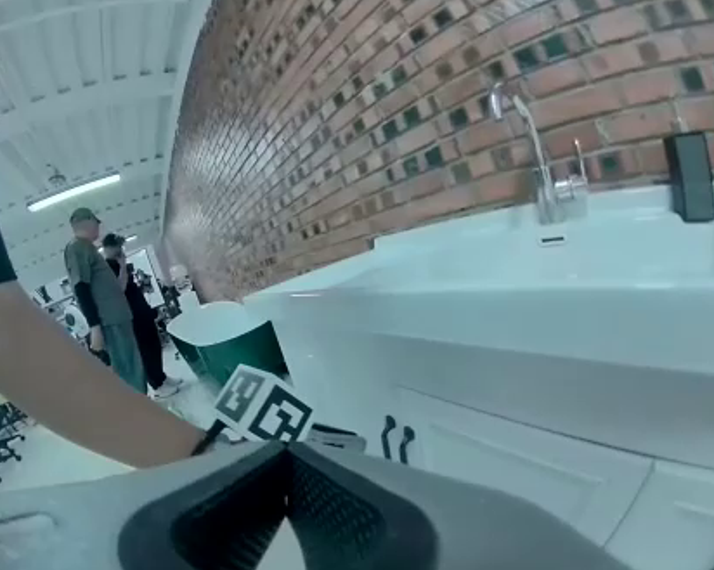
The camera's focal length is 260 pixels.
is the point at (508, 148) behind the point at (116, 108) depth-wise Nope.
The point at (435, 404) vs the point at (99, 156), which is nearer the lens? The point at (435, 404).
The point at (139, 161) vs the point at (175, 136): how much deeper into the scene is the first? About 0.67 m.
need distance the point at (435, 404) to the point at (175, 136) About 3.10 m.
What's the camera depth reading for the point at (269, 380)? About 0.23 m.
